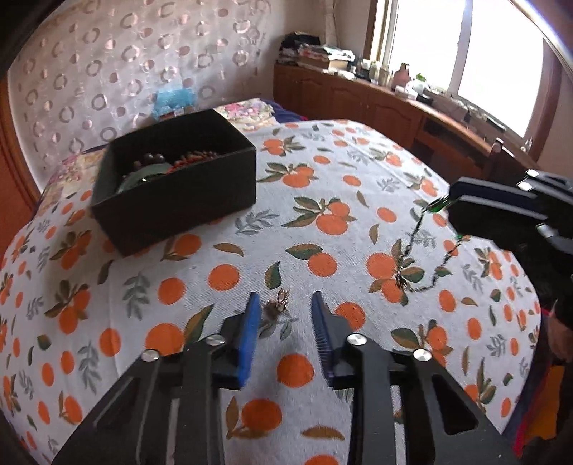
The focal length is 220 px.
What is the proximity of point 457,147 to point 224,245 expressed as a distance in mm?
1229

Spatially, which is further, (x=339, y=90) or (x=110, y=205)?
(x=339, y=90)

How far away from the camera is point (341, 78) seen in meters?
1.168

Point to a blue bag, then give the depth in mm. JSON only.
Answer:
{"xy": [174, 100], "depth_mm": 1366}

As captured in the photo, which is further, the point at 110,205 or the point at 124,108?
the point at 124,108

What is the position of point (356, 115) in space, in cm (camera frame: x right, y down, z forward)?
(47.5, -85.7, 124.6)

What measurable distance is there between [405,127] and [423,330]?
1278 mm

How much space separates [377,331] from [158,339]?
0.141m

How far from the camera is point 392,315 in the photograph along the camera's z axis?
13.6 centimetres

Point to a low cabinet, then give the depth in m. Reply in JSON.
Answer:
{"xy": [376, 104], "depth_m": 1.076}

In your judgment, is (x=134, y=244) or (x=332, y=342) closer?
(x=332, y=342)

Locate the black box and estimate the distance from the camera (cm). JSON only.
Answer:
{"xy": [172, 204], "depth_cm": 14.1}

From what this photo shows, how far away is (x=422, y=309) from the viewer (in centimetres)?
13.9

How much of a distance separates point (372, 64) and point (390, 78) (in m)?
0.242

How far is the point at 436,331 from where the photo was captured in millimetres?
128

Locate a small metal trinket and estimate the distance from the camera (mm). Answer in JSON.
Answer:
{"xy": [276, 308], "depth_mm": 134}

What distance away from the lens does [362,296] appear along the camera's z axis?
0.144 metres

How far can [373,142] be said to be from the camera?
310 millimetres

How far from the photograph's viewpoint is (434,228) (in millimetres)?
197

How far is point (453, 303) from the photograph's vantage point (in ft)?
0.467

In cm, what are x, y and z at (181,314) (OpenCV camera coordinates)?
(-6.7, 4.6, 12.5)
